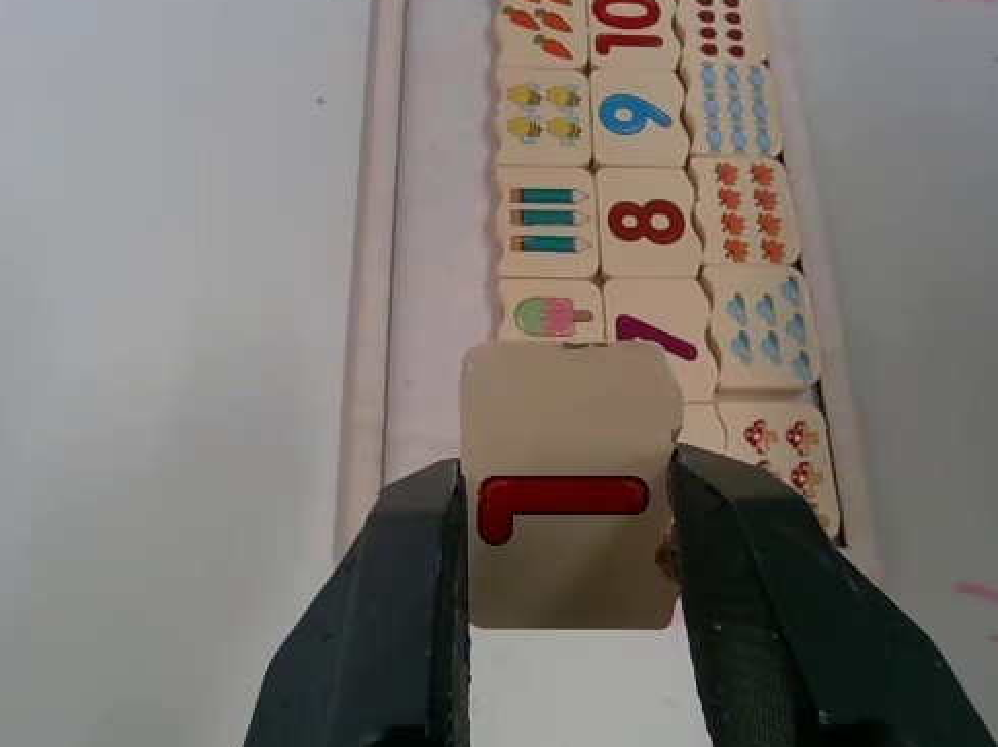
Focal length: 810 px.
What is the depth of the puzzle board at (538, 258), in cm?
22.3
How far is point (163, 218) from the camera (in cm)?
22.3
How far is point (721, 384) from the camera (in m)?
0.21
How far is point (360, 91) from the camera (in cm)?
24.1
